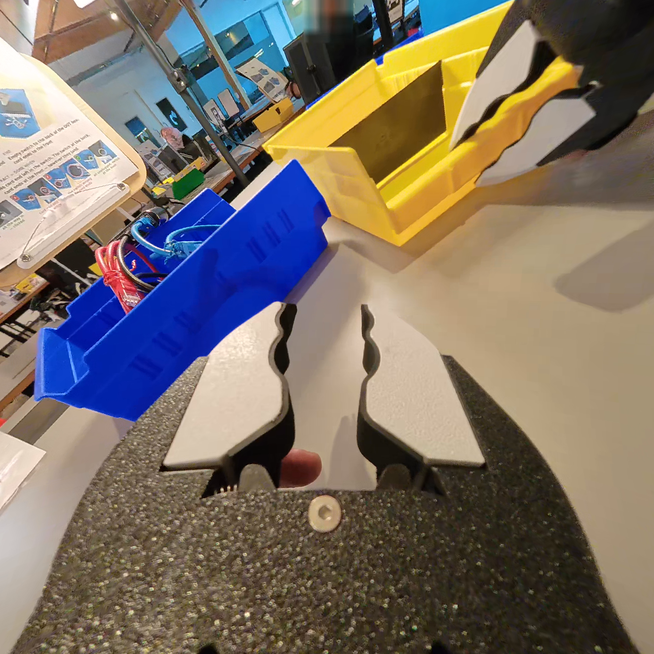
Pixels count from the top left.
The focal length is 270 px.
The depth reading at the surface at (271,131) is 2.18 m.
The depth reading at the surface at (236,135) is 4.52 m.
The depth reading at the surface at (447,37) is 0.31 m.
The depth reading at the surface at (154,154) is 4.02 m.
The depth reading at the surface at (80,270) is 1.78 m.
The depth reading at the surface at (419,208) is 0.23 m.
